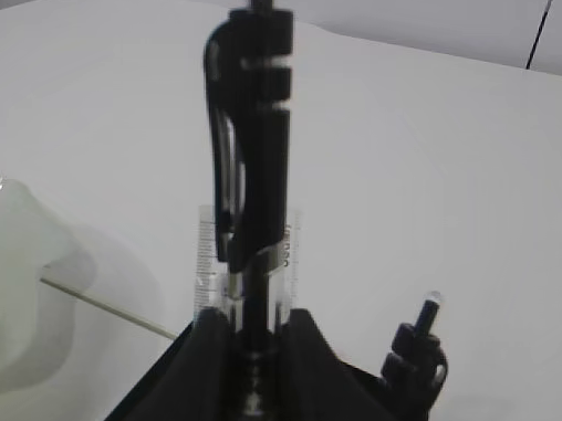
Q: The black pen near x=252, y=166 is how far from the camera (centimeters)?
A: 9.6 cm.
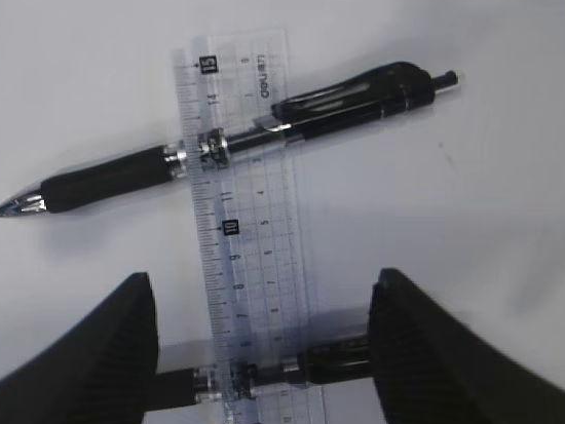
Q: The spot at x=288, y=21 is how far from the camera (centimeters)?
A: 15.4 cm.
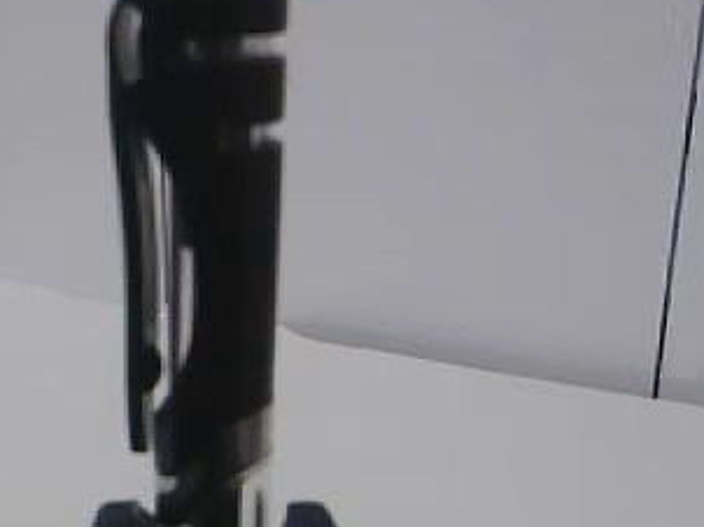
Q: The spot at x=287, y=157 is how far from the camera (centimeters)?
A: 89.7 cm.
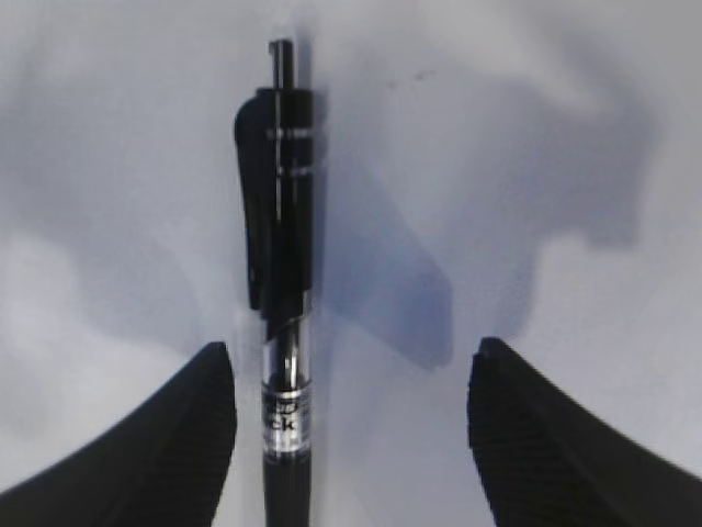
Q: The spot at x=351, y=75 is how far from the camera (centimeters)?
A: 11.2 cm.
